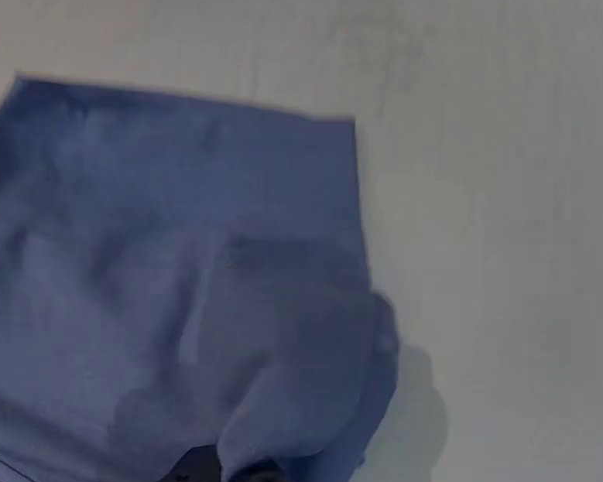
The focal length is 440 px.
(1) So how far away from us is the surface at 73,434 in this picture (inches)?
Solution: 7.0
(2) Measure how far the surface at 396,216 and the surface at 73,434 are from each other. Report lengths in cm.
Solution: 20.1
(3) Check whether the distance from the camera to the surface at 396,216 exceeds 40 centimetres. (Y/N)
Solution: N.
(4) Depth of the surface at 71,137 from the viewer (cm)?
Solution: 21.6
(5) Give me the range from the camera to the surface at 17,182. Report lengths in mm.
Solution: 204
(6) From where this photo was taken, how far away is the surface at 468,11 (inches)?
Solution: 11.8
